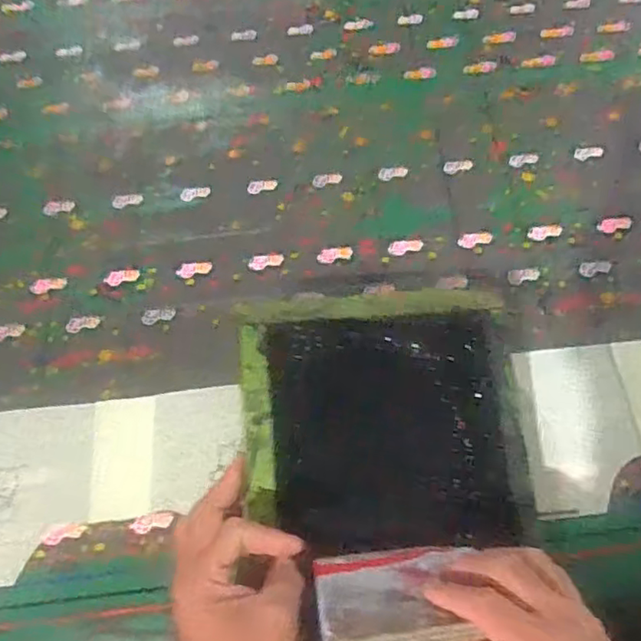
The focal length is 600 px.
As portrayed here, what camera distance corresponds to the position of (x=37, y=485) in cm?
55.0

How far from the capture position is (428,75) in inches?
30.04

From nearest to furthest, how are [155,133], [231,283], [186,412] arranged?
1. [186,412]
2. [231,283]
3. [155,133]

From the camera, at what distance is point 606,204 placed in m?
0.659

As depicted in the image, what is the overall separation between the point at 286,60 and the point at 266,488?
0.566 m

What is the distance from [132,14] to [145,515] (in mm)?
681

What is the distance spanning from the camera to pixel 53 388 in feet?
1.954

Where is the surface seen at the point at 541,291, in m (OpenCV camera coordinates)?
(0.230, -0.030, 0.617)

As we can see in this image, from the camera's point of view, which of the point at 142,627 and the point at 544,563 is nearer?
the point at 544,563

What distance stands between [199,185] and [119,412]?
275 mm

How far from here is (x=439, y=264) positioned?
63.6 centimetres

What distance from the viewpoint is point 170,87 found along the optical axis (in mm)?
773

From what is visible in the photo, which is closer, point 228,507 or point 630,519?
point 228,507

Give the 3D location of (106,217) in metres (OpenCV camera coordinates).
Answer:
(-0.242, -0.117, 0.690)

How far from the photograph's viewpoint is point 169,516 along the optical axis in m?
0.532

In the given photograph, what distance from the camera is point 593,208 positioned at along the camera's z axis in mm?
657

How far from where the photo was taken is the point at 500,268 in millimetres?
631

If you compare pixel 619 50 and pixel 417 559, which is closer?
pixel 417 559

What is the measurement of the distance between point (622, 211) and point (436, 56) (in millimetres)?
314

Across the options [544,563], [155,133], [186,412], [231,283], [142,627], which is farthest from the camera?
[155,133]

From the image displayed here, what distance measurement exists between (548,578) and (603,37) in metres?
0.706

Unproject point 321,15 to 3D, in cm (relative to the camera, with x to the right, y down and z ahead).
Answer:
(0.2, -42.0, 82.0)

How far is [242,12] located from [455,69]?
0.310 meters
